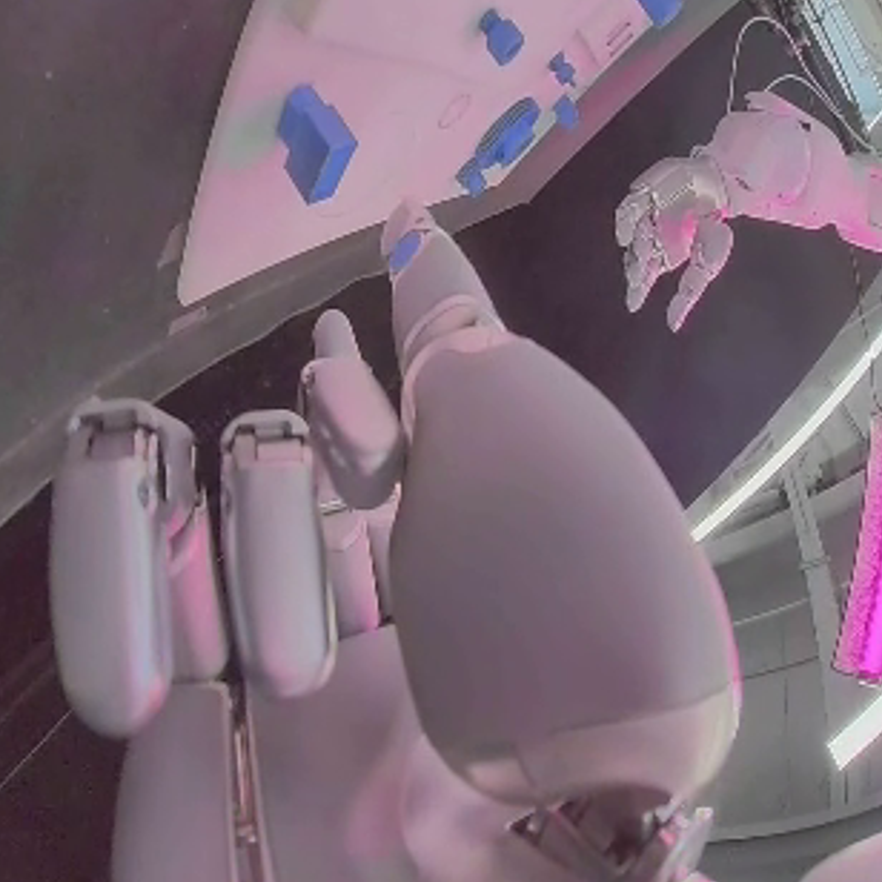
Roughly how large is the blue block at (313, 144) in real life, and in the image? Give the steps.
Actual size ≈ 2.8 cm
Edge pixels: (286, 104), (340, 185)
Apparent size = √((340 - 286)² + (185 - 104)²) = 97 px
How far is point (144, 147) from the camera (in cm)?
7.9
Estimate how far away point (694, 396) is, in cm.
119.2
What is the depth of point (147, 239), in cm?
10.6
